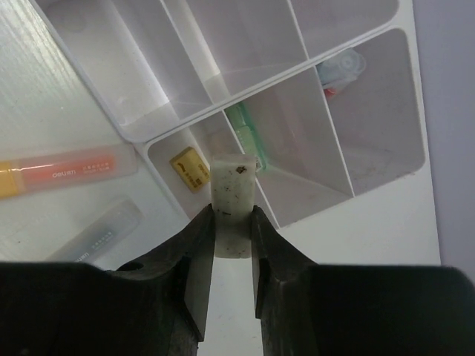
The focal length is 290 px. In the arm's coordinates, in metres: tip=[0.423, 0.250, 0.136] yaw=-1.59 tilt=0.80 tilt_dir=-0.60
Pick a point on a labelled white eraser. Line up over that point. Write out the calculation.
Labelled white eraser: pixel (233, 170)
Going straight down, the gripper lands at: (232, 213)
Gap right in the image ≈ -0.005 m
Gap up in the image ≈ 0.025 m
Image right, in the arm's axes = (cos(yaw), sin(yaw)) = (cos(-1.59), sin(-1.59)) = (-0.019, -1.000)
Image up, in the arm's axes = (-sin(yaw), cos(yaw)) = (1.000, -0.019)
Move = gap right × image right + gap up × image up = -0.005 × (-0.019, -1.000) + 0.025 × (1.000, -0.019) = (0.025, 0.005) m
New position = tip + move = (0.423, 0.250) + (0.025, 0.005) = (0.448, 0.255) m
Distance to move = √(0.025² + 0.005²) = 0.025 m
Lined up before the move (within 0.02 m)? 0.025 ≥ 0.02, so no
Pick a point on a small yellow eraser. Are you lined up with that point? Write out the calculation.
Small yellow eraser: pixel (188, 165)
Going straight down, the gripper lands at: (232, 213)
Gap right in the image ≈ 0.011 m (as if seen from straight overhead; perspective puts the point's pixel left of the landing spot)
Gap up in the image ≈ 0.007 m
Image right, in the arm's axes = (cos(yaw), sin(yaw)) = (cos(-1.59), sin(-1.59)) = (-0.019, -1.000)
Image up, in the arm's axes = (-sin(yaw), cos(yaw)) = (1.000, -0.019)
Move = gap right × image right + gap up × image up = 0.011 × (-0.019, -1.000) + 0.007 × (1.000, -0.019) = (0.007, -0.011) m
New position = tip + move = (0.423, 0.250) + (0.007, -0.011) = (0.430, 0.239) m
Distance to move = √(0.007² + (-0.011)²) = 0.013 m
Lined up (within 0.02 m)? 0.013 < 0.02, so yes
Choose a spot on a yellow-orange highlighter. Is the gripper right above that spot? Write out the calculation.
Yellow-orange highlighter: pixel (37, 173)
Going straight down, the gripper lands at: (232, 213)
Gap right in the image ≈ -0.092 m
Gap up in the image ≈ 0.010 m
Image right, in the arm's axes = (cos(yaw), sin(yaw)) = (cos(-1.59), sin(-1.59)) = (-0.019, -1.000)
Image up, in the arm's axes = (-sin(yaw), cos(yaw)) = (1.000, -0.019)
Move = gap right × image right + gap up × image up = -0.092 × (-0.019, -1.000) + 0.010 × (1.000, -0.019) = (0.012, 0.092) m
New position = tip + move = (0.423, 0.250) + (0.012, 0.092) = (0.435, 0.342) m
Distance to move = √(0.012² + 0.092²) = 0.093 m
Lined up (within 0.02 m)? 0.093 ≥ 0.02, so no
